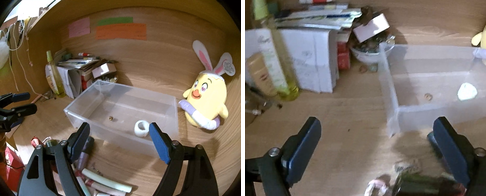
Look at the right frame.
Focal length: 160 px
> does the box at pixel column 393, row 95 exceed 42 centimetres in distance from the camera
no
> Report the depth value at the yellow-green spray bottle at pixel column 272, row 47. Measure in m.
Roughly 0.219 metres from the viewpoint.
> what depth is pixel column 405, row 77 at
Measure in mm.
353 millimetres or so.
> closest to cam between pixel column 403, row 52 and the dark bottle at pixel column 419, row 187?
Should be the dark bottle at pixel column 419, row 187.
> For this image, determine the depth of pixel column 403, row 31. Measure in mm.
Close to 397 millimetres.
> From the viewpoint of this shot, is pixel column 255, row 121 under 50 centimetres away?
yes
